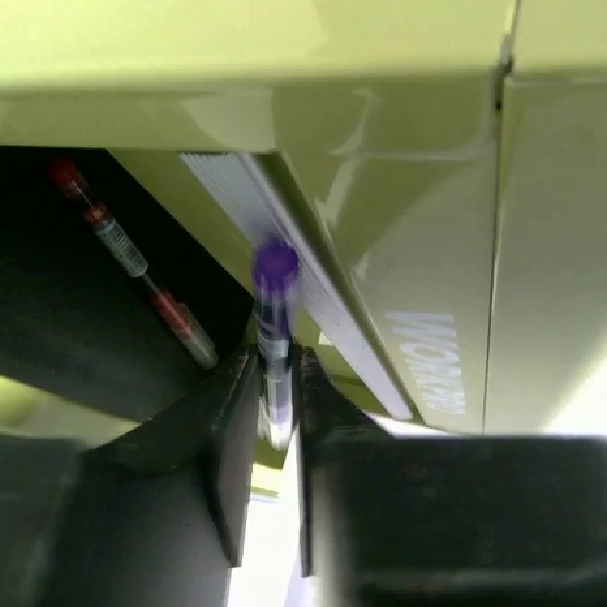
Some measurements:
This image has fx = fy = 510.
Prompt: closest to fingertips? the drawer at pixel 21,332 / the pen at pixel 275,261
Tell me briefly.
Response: The pen is nearer.

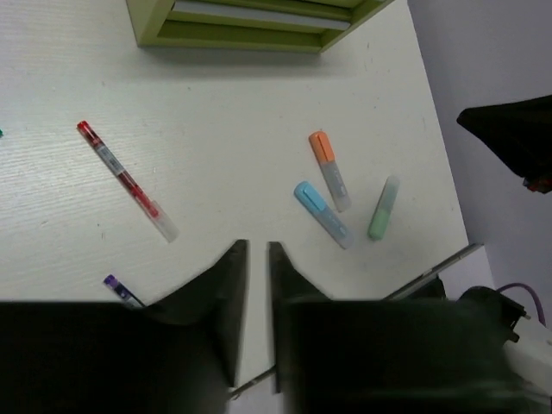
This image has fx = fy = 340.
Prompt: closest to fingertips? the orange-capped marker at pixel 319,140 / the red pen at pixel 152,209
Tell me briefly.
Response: The red pen is nearer.

